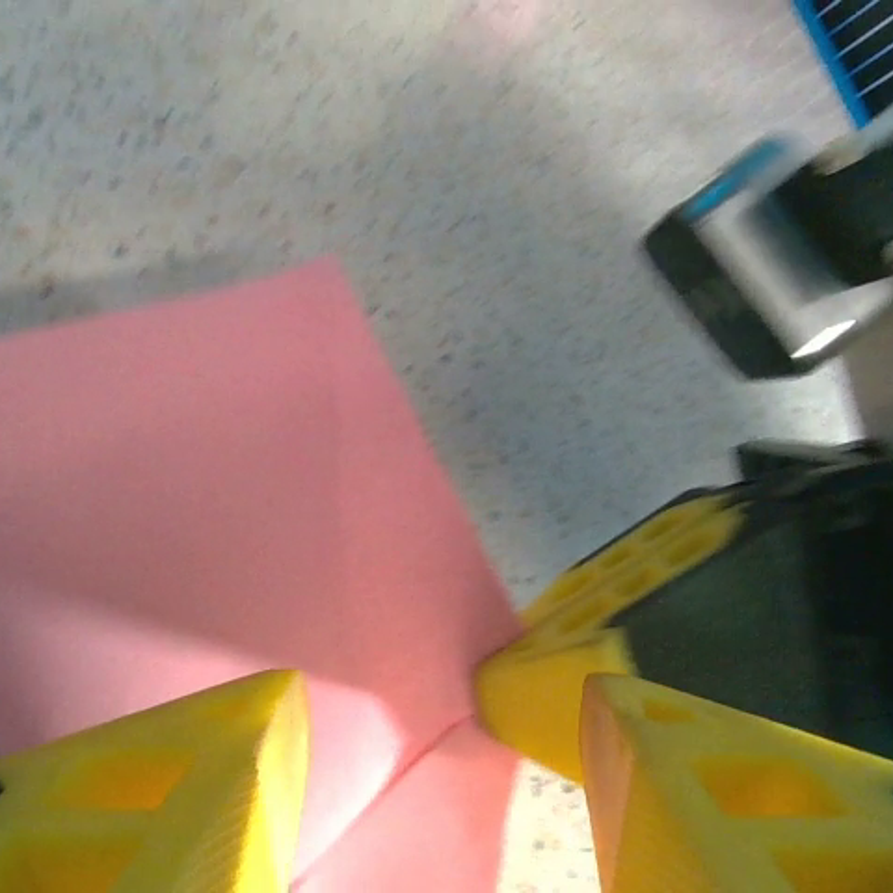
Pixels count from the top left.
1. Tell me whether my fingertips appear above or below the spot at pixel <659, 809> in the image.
above
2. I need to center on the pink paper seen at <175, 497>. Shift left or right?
left
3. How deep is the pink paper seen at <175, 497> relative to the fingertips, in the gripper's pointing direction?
61 millimetres
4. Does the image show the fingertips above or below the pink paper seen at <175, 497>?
below
